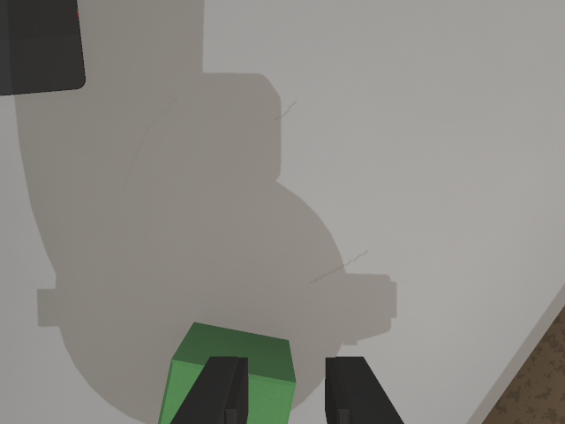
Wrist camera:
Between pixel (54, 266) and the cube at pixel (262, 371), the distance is 78 mm.
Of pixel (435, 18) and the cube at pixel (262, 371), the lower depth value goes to the cube at pixel (262, 371).
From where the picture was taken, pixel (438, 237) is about 130 mm away.
